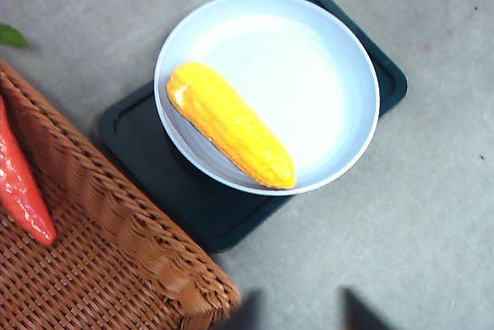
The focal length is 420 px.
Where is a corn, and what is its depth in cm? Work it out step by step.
Position in the image: (199, 91)
Edges: (175, 68), (292, 186)
Size in pixels = √((292 - 175)² + (186 - 68)²) = 166 px
Physical size ≈ 13.5 cm
Depth = focal length × physical size / size in pixels = 420 × 13.5 / 166 = 34.2 cm
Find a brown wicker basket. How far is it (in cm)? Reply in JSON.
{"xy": [94, 306], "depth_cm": 31.8}
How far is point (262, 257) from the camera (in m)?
0.363
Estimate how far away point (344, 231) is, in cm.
38.3
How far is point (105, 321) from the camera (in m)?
0.318
